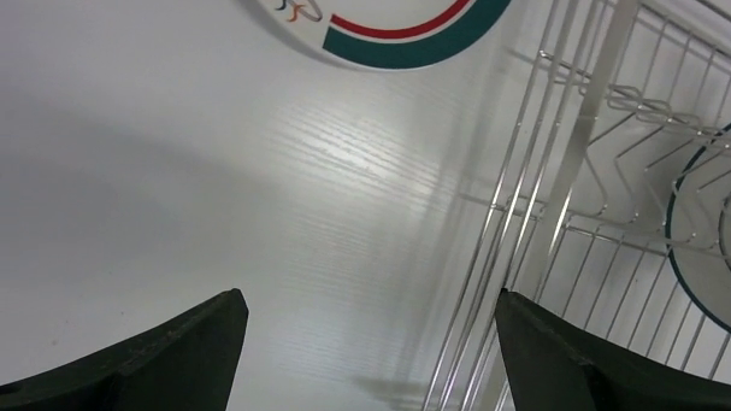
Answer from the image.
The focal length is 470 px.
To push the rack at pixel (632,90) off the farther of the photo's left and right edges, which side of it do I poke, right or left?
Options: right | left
right
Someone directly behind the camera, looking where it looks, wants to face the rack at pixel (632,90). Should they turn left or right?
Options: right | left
right
